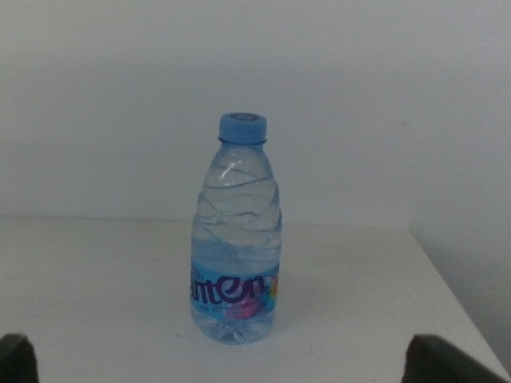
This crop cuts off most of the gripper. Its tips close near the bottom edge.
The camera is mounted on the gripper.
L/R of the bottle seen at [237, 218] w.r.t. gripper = right
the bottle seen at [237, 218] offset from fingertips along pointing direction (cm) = 29.9
